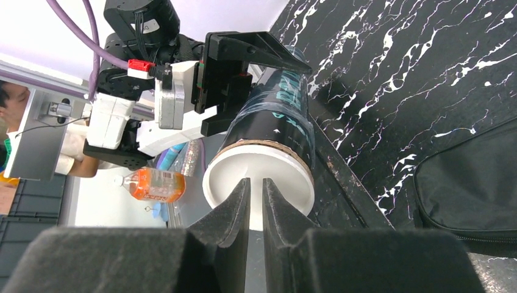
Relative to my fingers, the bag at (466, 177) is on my right.
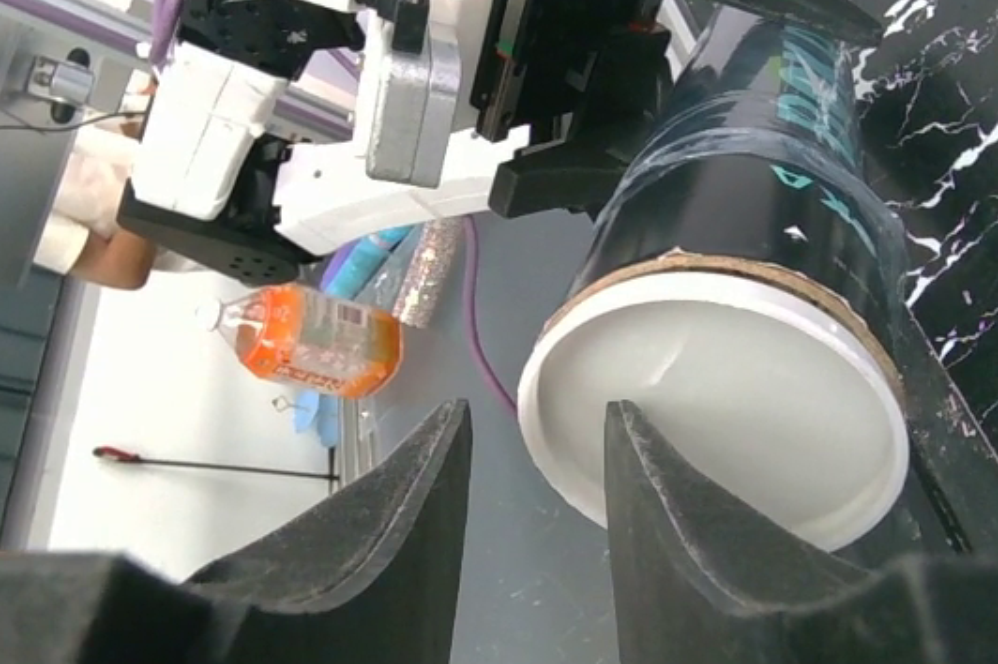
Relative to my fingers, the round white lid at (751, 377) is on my right.
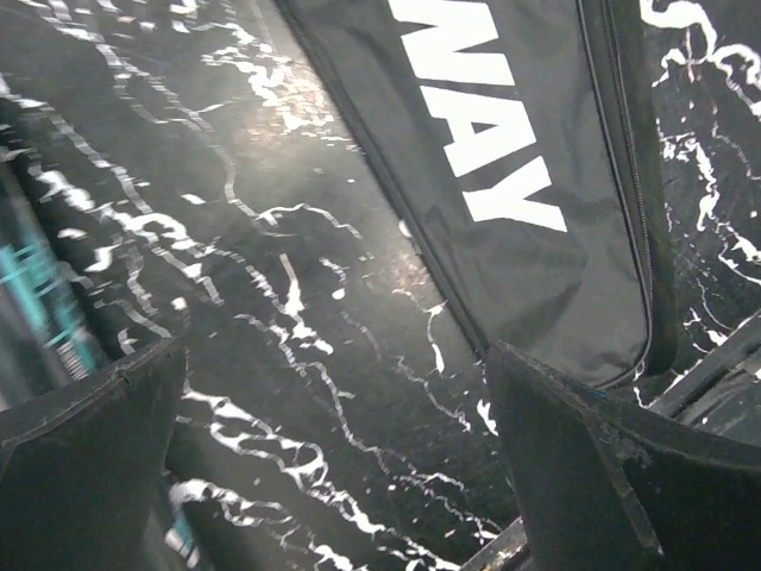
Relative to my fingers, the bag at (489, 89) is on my right.
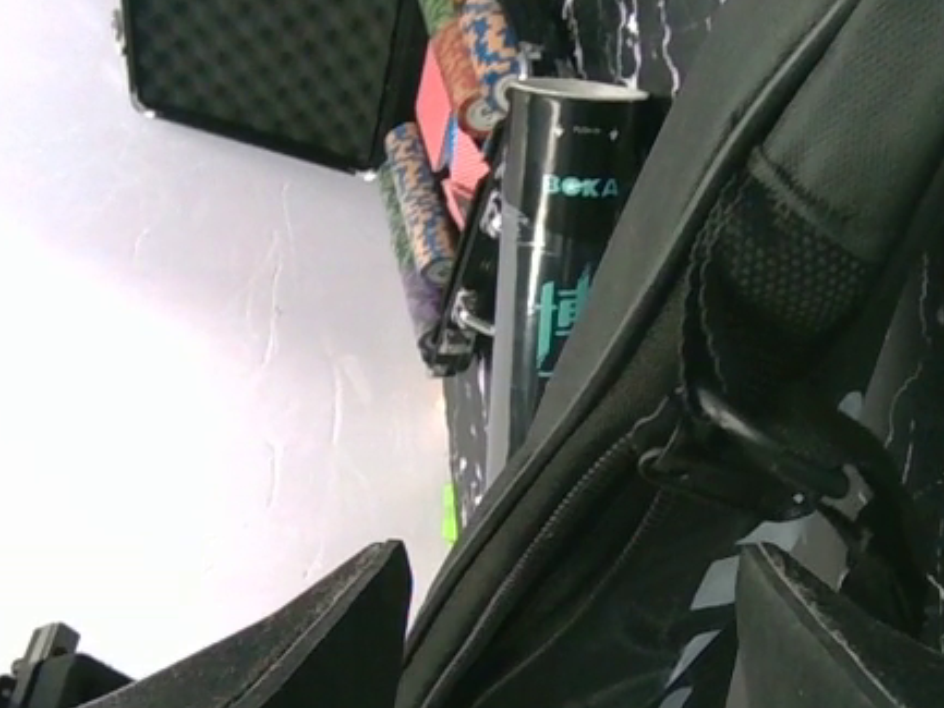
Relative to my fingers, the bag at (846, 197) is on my right.
